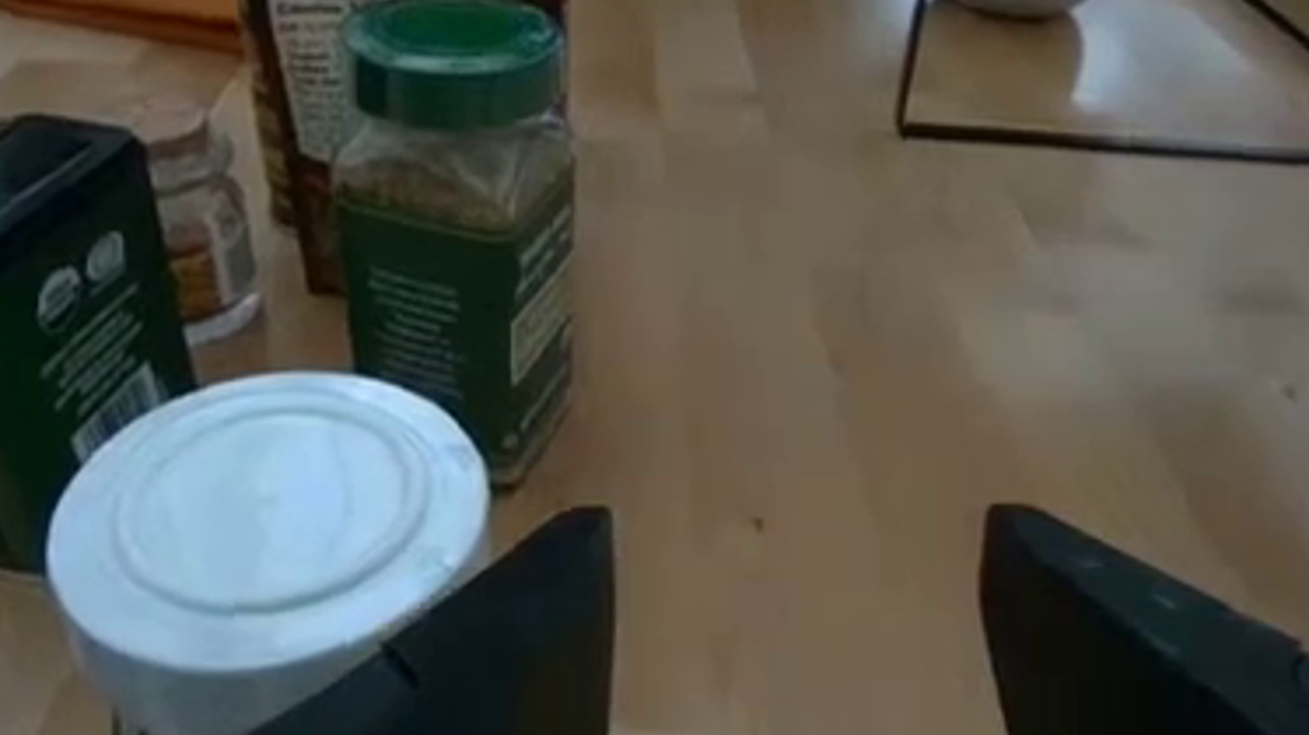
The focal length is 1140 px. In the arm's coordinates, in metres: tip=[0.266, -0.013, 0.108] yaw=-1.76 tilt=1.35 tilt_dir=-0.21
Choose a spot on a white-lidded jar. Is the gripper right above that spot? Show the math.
White-lidded jar: pixel (260, 568)
Spot straight below the gripper: below the picture
Offset right in the picture ~ -0.053 m
Offset up in the picture ~ 0.002 m
Picture right, in the arm's axes = (cos(yaw), sin(yaw)) = (cos(-1.76), sin(-1.76)) = (-0.188, -0.982)
Picture up, in the arm's axes = (-sin(yaw), cos(yaw)) = (0.982, -0.188)
Move = offset right * picture right + offset up * picture up = -0.053 * (-0.188, -0.982) + 0.002 * (0.982, -0.188) = (0.012, 0.052) m
New position = tip + move = (0.266, -0.013) + (0.012, 0.052) = (0.278, 0.039) m
Length of the move = sqrt(0.012**2 + 0.052**2) = 0.053 m
Lined up (within 0.02 m)? 0.053 >= 0.02, so no
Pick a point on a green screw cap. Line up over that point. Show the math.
Green screw cap: pixel (453, 64)
Spot straight below the gripper: below the picture
Offset right in the picture ~ -0.059 m
Offset up in the picture ~ 0.138 m
Picture right, in the arm's axes = (cos(yaw), sin(yaw)) = (cos(-1.76), sin(-1.76)) = (-0.188, -0.982)
Picture up, in the arm's axes = (-sin(yaw), cos(yaw)) = (0.982, -0.188)
Move = offset right * picture right + offset up * picture up = -0.059 * (-0.188, -0.982) + 0.138 * (0.982, -0.188) = (0.147, 0.032) m
New position = tip + move = (0.266, -0.013) + (0.147, 0.032) = (0.413, 0.019) m
Length of the move = sqrt(0.147**2 + 0.032**2) = 0.150 m
Already lined up (within 0.02 m)? 0.150 >= 0.02, so no
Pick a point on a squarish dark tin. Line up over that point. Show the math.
Squarish dark tin: pixel (19, 327)
Spot straight below the gripper: below the picture
Offset right in the picture ~ -0.138 m
Offset up in the picture ~ 0.102 m
Picture right, in the arm's axes = (cos(yaw), sin(yaw)) = (cos(-1.76), sin(-1.76)) = (-0.188, -0.982)
Picture up, in the arm's axes = (-sin(yaw), cos(yaw)) = (0.982, -0.188)
Move = offset right * picture right + offset up * picture up = -0.138 * (-0.188, -0.982) + 0.102 * (0.982, -0.188) = (0.126, 0.116) m
New position = tip + move = (0.266, -0.013) + (0.126, 0.116) = (0.392, 0.103) m
Length of the move = sqrt(0.126**2 + 0.116**2) = 0.171 m
Already lined up (within 0.02 m)? 0.171 >= 0.02, so no
